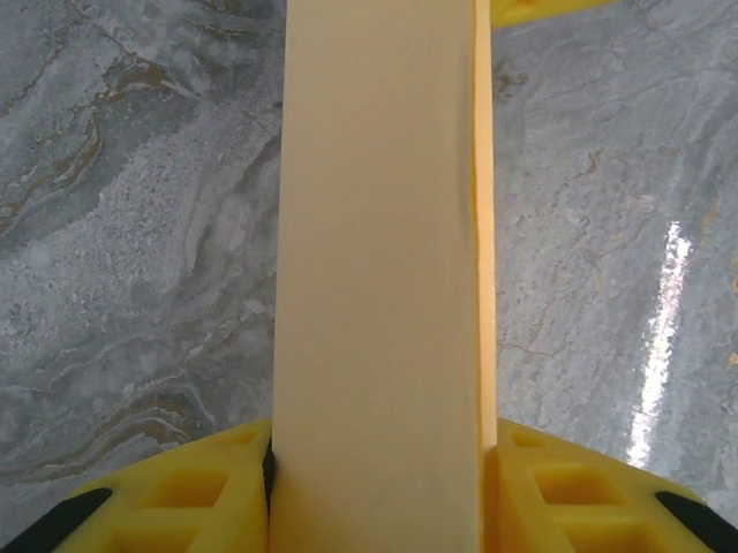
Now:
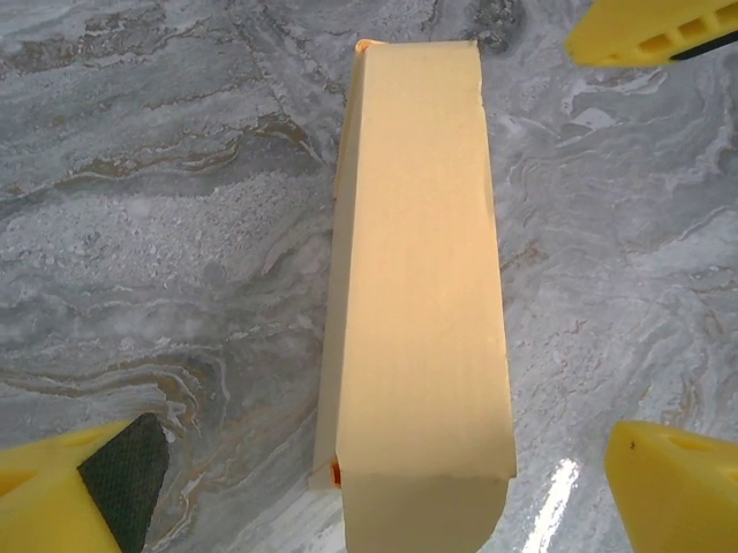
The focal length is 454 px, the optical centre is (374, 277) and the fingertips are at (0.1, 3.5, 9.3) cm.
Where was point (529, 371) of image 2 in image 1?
[540, 251]
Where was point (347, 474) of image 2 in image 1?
out of view
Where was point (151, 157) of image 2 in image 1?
[21, 191]
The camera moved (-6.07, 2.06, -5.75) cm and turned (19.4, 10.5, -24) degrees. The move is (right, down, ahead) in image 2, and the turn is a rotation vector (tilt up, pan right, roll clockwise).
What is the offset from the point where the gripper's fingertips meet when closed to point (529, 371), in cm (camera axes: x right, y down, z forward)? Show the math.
Match in image 1: (540, 251)
Lens distortion: small
Without the rotation = (540, 251) rotated by (-19.4, -10.5, 24) degrees = (423, 457)
Disparity in x = 423 − 529 = -106 px
Pixels from centre = 423 − 374 = 49 px
Depth = (focal length × move right − pixels from centre × move ahead) / disparity = (454 × (-6.07) − 49 × (-5.75)) / (-106) = (-2755.78 − (-281.75)) / (-106) = -2474.03 / (-106) = 23.3 cm
Right of the camera = (x − centre x) × depth / focal length = (529 − 374) × 23.3 / 454 = 8.0 cm
Down from the camera = (y − centre y) × depth / focal length = (371 − 277) × 23.3 / 454 = 4.8 cm
Offset = (right, down, depth) − fingertips = (8.0, 4.8, 23.3) − (0.1, 3.5, 9.3) = (7.9, 1.3, 14.0) cm
Between the fingers? no
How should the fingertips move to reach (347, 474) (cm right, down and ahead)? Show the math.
Match in image 1: out of view, so can't triangulate
Depth ≈ 10.3 cm
Right of the camera = (x − centre x) × depth / focal length = (347 − 374) × 10.3 / 454 = -0.6 cm
Down from the camera = (y − centre y) × depth / focal length = (474 − 277) × 10.3 / 454 = 4.5 cm
Offset = (right, down, depth) − fingertips = (-0.6, 4.5, 10.3) − (0.1, 3.5, 9.3) = (-0.7, 1.0, 1.0) cm
Between the fingers? maybe
